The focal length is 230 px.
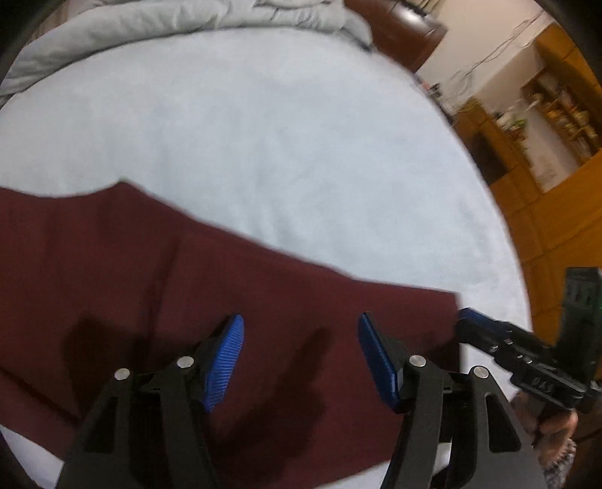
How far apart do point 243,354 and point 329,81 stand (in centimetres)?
56.1

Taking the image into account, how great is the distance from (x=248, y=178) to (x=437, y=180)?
1.334ft

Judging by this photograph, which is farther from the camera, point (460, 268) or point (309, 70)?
point (309, 70)

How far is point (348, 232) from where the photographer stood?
23.9cm

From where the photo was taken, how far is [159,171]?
17.0cm

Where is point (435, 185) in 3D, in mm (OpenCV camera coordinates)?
(271, -144, 397)

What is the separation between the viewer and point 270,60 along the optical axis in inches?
14.31

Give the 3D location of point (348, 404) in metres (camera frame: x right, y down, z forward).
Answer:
(0.034, 0.106, 0.140)

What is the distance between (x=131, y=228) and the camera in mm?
133

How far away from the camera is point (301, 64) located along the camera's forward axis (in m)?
0.418

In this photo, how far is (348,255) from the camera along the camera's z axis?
0.739 ft

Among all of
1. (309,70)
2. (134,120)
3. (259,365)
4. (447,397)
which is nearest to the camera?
(447,397)

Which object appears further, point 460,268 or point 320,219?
point 460,268

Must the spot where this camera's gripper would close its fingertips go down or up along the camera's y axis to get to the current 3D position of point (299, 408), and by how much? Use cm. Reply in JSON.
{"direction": "down", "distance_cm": 6.3}

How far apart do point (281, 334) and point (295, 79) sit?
45.5 centimetres

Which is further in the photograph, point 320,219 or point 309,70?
point 309,70

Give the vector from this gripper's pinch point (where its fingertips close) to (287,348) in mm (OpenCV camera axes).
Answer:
(-9, 25, 13)

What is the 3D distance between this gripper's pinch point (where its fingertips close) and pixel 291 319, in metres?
0.024

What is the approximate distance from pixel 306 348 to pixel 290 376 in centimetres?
2.3

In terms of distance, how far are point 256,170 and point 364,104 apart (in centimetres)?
39.9

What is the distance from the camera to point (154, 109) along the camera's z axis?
192mm

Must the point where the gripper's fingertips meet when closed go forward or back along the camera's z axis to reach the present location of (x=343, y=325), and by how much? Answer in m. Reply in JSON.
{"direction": "forward", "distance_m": 0.036}

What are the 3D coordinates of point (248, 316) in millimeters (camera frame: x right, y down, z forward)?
(-33, 38, 142)

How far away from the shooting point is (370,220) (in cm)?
26.1

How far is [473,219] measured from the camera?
42.5cm

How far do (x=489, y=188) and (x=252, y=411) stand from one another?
7.603 feet

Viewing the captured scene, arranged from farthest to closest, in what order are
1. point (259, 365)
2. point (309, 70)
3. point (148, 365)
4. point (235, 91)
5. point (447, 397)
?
point (309, 70) > point (235, 91) > point (259, 365) > point (148, 365) > point (447, 397)
